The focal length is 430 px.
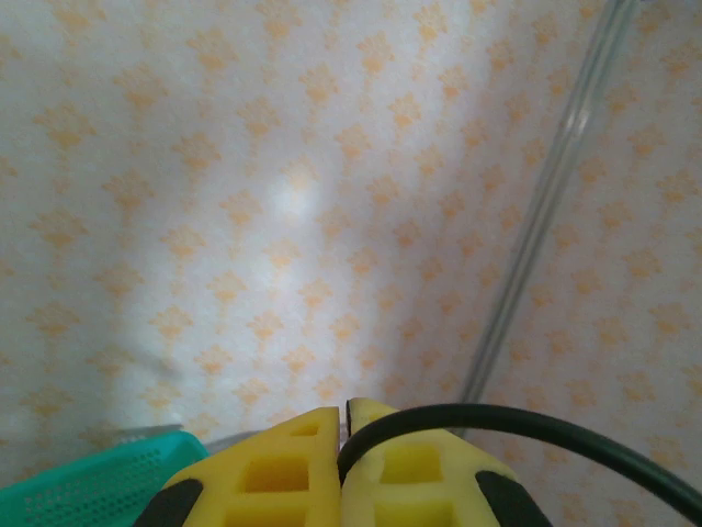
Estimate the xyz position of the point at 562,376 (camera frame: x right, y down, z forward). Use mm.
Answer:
(393, 202, 779)

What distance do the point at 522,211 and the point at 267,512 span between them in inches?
33.74

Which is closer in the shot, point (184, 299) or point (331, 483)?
point (331, 483)

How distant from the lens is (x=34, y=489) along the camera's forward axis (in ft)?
1.71

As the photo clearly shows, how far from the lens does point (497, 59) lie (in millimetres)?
684

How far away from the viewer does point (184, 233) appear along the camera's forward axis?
1.907 ft

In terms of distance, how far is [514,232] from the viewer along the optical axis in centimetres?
84.1

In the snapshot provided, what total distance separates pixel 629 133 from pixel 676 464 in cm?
51.5

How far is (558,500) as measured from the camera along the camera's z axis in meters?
0.76

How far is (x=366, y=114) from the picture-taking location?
62.9 centimetres

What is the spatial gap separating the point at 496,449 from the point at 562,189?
0.54 metres

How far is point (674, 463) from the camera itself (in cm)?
62.0

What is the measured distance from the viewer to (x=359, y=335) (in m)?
0.78

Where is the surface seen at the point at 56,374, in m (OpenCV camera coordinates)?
(-0.390, 0.149, 0.577)

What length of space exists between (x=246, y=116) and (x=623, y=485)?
0.79m

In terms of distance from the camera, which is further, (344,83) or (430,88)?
(430,88)

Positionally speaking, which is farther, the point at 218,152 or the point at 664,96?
the point at 664,96
